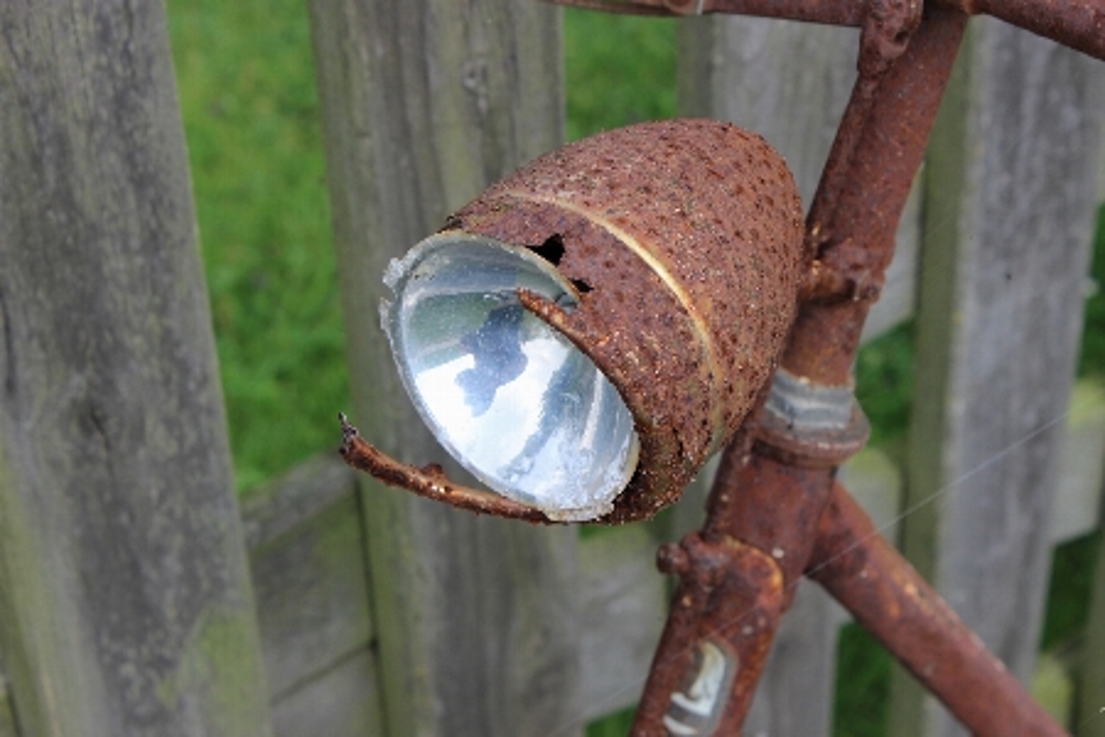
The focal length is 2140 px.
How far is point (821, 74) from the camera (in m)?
0.827
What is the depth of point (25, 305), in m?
0.657
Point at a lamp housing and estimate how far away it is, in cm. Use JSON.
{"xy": [620, 303], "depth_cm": 48.1}
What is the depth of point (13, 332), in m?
0.658
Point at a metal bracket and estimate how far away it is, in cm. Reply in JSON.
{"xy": [811, 421], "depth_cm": 62.6}
